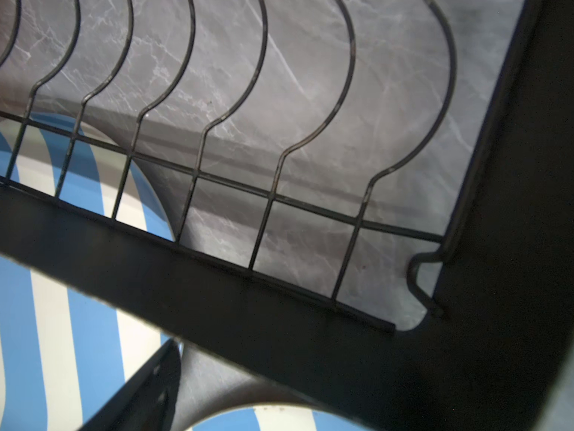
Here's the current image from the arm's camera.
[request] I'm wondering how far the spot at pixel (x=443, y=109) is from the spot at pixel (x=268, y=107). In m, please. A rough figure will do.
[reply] Approximately 0.08 m.
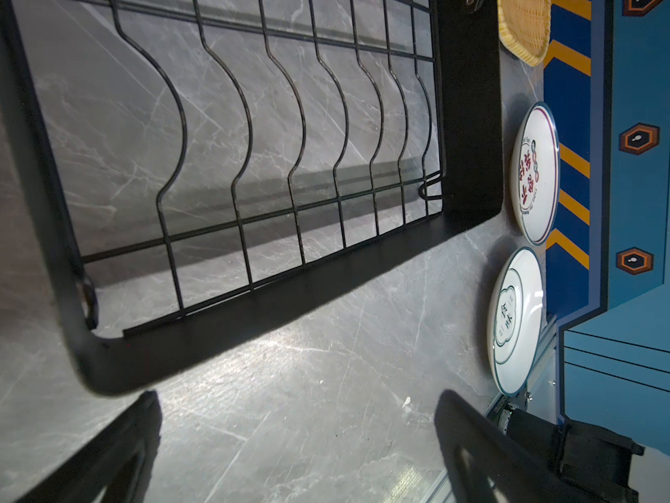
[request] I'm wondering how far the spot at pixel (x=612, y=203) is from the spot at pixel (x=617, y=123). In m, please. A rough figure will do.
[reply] Approximately 0.13 m.
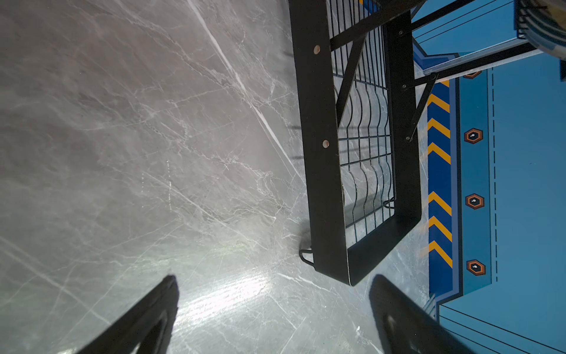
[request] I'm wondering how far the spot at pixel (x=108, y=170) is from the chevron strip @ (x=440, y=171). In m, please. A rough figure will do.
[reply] Approximately 0.90 m.
